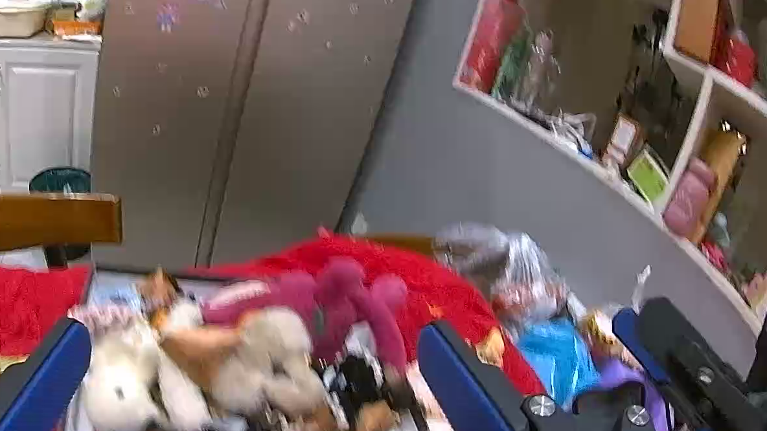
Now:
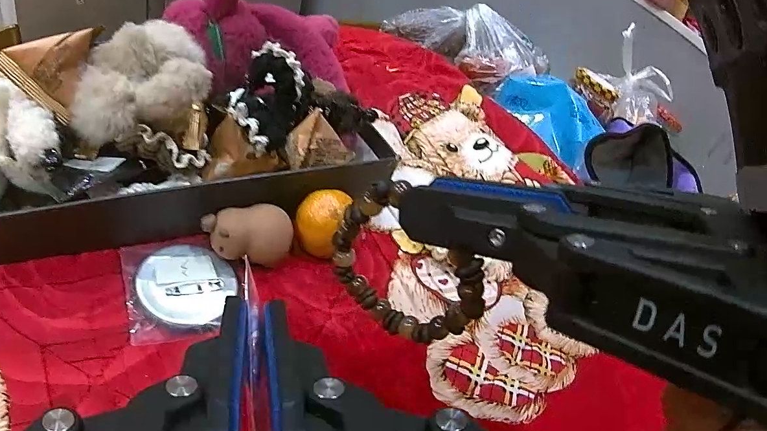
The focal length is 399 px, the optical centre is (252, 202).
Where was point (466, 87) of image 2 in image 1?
[494, 330]
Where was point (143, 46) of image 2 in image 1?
[276, 348]
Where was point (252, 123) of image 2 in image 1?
[341, 412]
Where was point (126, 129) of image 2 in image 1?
[255, 409]
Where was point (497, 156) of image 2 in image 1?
hidden
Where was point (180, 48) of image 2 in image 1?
[299, 346]
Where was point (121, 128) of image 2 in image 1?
[251, 408]
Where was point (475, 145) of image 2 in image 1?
hidden
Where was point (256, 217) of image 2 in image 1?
out of view
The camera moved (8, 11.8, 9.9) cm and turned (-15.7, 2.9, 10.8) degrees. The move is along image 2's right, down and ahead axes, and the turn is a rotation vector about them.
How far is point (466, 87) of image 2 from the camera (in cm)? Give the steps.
Match in image 1: (494, 330)
Lens distortion: too large to triangulate
Estimated depth ≈ 39.2 cm
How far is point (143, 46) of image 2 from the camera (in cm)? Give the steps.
Match in image 1: (276, 348)
Lens distortion: too large to triangulate
Estimated depth ≈ 21.9 cm
